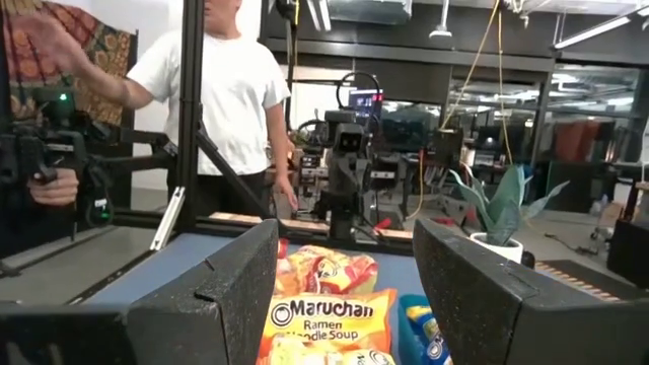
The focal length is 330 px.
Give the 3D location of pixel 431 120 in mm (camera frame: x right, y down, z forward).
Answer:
(1295, -729, 3935)

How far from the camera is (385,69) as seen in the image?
3818mm

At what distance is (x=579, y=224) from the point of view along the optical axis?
13.686 ft

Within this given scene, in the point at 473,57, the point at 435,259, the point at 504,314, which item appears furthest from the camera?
the point at 473,57

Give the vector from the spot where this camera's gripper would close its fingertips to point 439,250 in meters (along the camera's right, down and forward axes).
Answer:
(0.020, 0.000, -0.023)

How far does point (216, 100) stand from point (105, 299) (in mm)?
615

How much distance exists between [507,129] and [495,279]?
4540 mm

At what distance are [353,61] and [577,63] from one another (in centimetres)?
266.3

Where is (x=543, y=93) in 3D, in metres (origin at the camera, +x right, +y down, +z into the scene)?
(2.640, -1.048, 3.923)

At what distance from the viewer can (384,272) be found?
24.41 inches

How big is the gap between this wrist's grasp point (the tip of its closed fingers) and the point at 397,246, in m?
0.661

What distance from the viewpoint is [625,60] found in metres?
3.875

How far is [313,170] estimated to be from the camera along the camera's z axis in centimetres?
62.2

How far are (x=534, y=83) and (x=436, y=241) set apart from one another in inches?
185.28

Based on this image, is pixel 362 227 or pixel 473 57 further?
pixel 473 57

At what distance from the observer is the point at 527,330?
0.186ft

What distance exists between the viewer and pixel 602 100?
3953 mm

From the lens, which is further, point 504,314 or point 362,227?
point 362,227

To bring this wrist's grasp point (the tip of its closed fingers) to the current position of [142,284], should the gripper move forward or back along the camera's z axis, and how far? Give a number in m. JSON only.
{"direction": "forward", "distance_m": 0.367}

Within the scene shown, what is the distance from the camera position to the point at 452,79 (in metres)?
3.867

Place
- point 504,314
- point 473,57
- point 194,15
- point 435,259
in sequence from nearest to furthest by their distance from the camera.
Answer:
point 504,314 → point 435,259 → point 194,15 → point 473,57

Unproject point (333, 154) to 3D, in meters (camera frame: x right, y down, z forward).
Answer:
(0.018, -0.047, 0.587)

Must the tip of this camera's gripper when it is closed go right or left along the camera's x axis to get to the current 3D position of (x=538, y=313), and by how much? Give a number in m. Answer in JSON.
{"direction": "right", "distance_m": 0.025}

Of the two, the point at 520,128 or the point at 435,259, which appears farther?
the point at 520,128

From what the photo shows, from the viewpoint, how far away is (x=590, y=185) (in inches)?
159.24

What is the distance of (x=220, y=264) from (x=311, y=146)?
534mm

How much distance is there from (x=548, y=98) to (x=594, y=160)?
3.216ft
